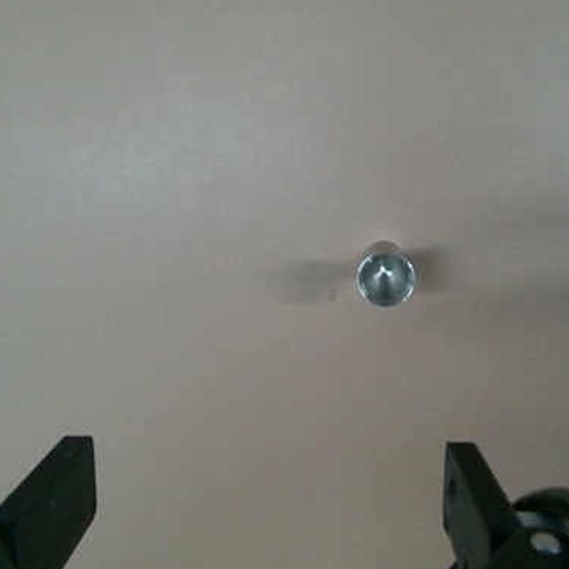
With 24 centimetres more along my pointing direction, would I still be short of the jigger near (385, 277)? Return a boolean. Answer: true
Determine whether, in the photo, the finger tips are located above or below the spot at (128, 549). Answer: above
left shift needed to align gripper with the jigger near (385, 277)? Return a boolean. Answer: false
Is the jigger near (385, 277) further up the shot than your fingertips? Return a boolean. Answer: true
